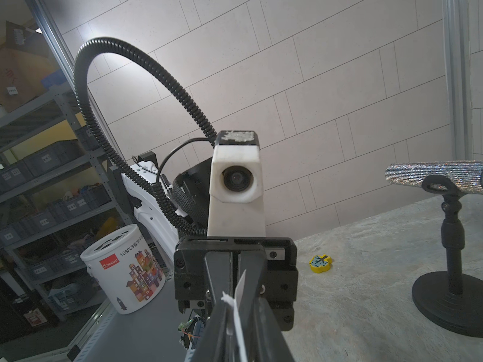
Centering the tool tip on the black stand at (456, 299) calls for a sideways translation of thirty-five centimetres to the right.
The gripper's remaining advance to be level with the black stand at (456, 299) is sixteen centimetres.
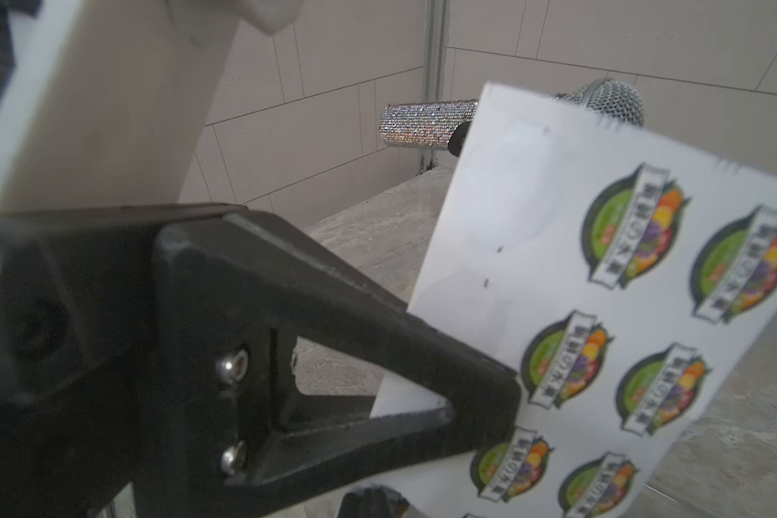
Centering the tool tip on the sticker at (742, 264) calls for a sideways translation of eight centimetres to the right.
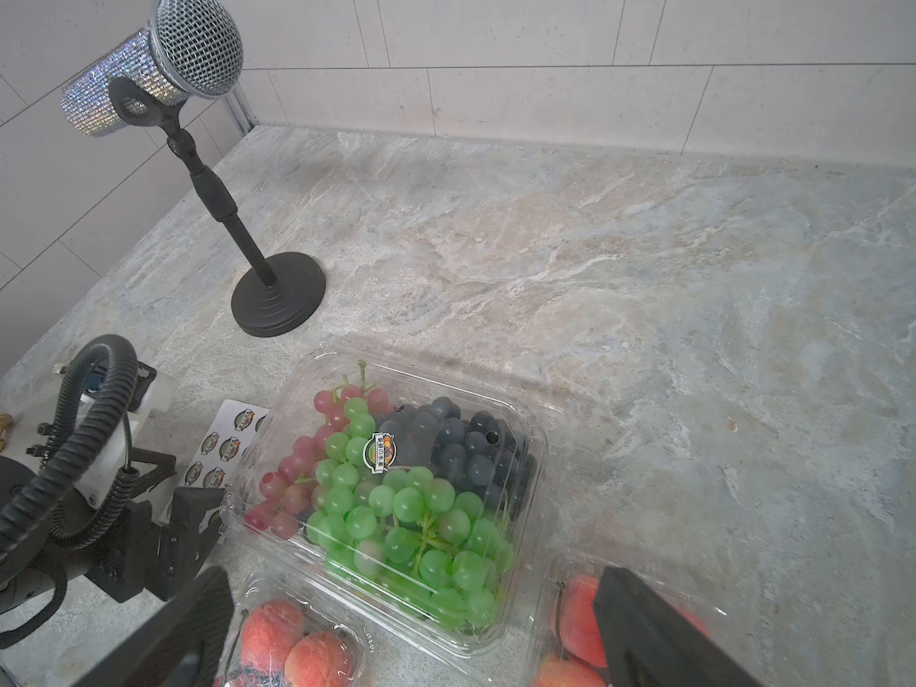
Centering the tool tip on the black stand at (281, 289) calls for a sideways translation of sixteen centimetres to the left.
